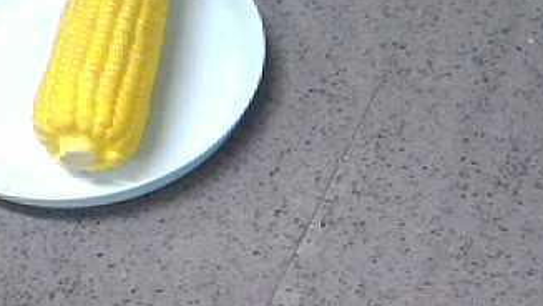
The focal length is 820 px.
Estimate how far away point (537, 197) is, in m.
0.392
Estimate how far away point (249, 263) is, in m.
0.372
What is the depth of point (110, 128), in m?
0.361
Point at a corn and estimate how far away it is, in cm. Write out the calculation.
Position in the image: (93, 97)
Opposite edges: (64, 11), (162, 39)
Span in pixels = √((162 - 64)² + (39 - 11)²) = 102 px
Actual span ≈ 4.6 cm
Distance from the camera = focal length × actual span / span in pixels = 820 × 4.6 / 102 = 37.0 cm
